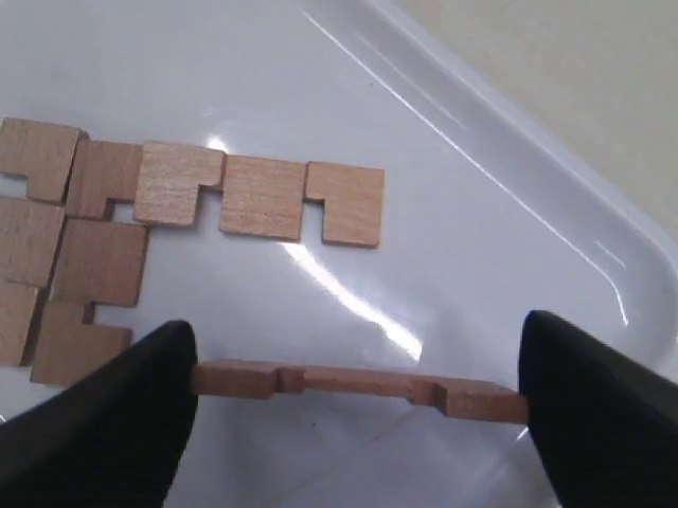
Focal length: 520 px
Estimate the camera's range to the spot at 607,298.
17.1 centimeters
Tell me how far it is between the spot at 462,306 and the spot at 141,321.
10.1 centimeters
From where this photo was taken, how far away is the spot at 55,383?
15.6 centimeters
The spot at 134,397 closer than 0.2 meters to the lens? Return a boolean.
true
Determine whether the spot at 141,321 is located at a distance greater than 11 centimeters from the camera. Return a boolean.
true
